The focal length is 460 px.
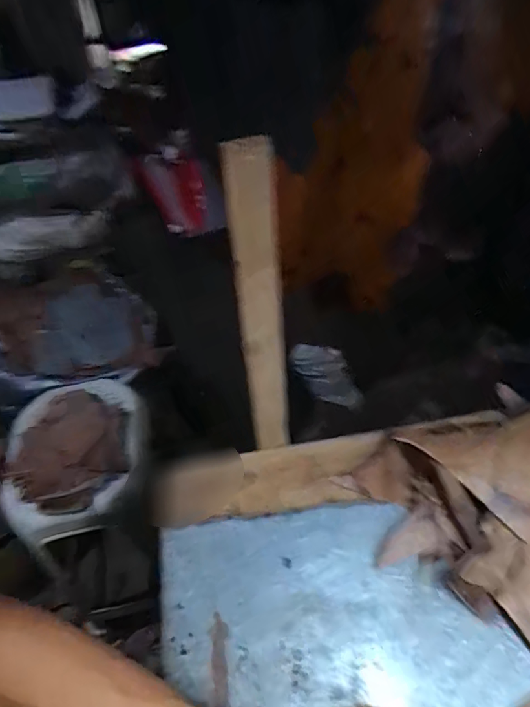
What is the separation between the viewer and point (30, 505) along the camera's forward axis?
829 mm

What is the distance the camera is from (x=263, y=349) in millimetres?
475

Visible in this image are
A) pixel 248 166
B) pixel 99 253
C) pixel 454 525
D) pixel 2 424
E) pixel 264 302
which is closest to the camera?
pixel 248 166

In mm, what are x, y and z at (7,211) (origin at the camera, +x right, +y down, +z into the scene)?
(-652, -361, 1168)

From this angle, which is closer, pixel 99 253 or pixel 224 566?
pixel 224 566

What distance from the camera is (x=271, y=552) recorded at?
0.51 m

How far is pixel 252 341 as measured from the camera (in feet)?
1.54

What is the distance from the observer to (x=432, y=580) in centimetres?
48.5

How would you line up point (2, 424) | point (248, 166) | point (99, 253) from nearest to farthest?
1. point (248, 166)
2. point (2, 424)
3. point (99, 253)

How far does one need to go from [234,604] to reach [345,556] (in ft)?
0.42

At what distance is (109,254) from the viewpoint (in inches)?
53.35

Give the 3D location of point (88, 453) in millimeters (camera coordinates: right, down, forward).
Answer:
(-342, 193, 892)

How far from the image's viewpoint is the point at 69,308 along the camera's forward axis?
126.1 cm

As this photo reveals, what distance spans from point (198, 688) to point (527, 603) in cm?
32.6

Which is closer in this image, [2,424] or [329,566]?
[329,566]

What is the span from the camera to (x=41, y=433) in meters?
0.94

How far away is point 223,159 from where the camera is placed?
349 mm

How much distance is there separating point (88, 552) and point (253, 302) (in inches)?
47.36

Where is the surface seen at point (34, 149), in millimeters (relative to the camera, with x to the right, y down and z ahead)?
(-522, -462, 1044)

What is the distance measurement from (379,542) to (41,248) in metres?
1.23

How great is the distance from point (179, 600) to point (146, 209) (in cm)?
89.7

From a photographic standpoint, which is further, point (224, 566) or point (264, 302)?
point (224, 566)

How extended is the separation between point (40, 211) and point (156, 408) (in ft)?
2.01
